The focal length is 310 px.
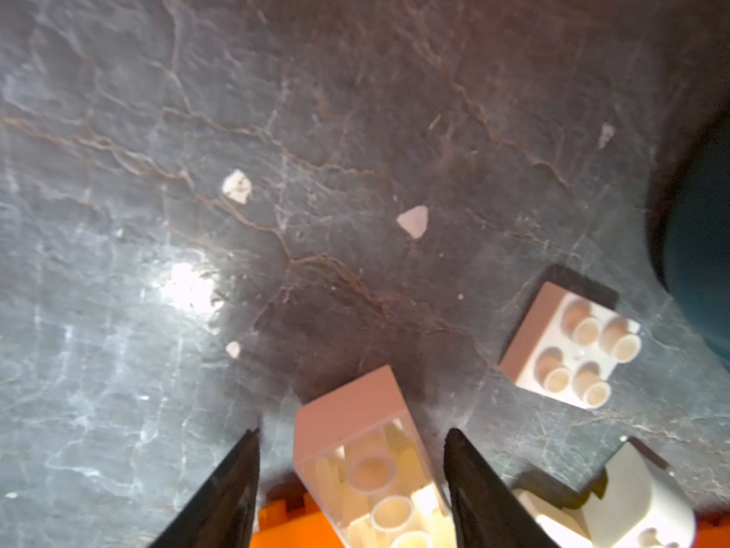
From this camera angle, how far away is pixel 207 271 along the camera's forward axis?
0.267 ft

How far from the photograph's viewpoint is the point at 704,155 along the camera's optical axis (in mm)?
89

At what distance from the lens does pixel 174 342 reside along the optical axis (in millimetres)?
85

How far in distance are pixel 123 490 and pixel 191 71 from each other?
0.120 meters

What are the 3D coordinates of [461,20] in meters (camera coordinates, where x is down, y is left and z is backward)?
(-0.058, -0.023, -0.075)

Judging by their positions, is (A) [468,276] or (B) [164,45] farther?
(A) [468,276]

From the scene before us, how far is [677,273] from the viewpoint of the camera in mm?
95

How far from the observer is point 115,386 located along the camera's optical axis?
86 mm

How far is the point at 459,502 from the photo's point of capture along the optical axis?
0.279 feet

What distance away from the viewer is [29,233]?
0.071 m

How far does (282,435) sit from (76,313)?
68 millimetres

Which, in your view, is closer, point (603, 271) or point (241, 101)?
point (241, 101)

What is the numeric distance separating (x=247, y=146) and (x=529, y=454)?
0.464ft

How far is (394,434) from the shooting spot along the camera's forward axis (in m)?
0.079

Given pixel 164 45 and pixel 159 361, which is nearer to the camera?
pixel 164 45

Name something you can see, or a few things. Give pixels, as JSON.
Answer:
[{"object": "white brick", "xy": [346, 403]}]

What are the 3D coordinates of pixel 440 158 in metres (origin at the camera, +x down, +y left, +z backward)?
(-0.029, -0.020, -0.084)
